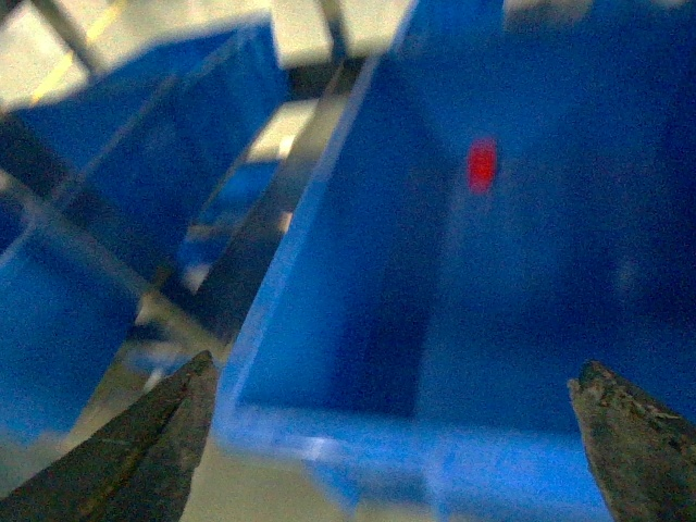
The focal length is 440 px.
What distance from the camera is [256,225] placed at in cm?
58.0

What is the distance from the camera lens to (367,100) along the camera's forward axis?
0.452 metres

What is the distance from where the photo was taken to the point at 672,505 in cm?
7.1

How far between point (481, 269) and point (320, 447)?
0.327 m

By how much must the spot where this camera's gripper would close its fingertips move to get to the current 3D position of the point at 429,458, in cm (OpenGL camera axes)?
(2.2, -5.7, -8.0)

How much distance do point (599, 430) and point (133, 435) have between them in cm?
8.8

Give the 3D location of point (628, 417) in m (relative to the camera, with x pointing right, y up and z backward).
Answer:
(0.051, -0.028, -0.080)

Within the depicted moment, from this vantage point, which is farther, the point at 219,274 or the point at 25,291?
the point at 219,274

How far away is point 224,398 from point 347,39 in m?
0.853

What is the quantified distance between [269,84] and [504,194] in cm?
60.3

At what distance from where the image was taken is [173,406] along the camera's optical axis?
79mm

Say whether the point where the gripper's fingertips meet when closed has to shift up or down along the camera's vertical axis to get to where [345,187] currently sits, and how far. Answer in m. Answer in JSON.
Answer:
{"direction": "up", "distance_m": 0.094}

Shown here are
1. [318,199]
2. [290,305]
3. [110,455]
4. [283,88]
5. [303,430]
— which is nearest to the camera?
[110,455]

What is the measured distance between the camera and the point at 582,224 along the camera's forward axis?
19.19 inches

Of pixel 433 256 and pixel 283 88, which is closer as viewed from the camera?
pixel 433 256

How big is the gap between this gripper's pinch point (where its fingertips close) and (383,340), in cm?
34.4

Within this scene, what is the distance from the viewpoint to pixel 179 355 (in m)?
0.496

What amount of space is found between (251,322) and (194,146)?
19.97 inches

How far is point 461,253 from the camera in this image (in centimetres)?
49.6

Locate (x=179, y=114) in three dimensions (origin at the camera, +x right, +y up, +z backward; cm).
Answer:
(-26.1, 22.9, -64.2)

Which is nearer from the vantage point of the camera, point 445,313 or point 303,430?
point 303,430

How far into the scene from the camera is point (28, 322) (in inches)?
16.30

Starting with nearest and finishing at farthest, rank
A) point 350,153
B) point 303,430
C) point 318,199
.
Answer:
point 303,430 < point 318,199 < point 350,153

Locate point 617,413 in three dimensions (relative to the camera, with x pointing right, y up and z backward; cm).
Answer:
(5.0, -2.8, -8.2)

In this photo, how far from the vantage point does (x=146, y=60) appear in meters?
0.975

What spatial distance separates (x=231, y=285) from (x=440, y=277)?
0.243 m

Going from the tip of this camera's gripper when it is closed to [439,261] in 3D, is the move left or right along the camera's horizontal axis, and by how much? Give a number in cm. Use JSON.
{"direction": "right", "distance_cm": 8.7}
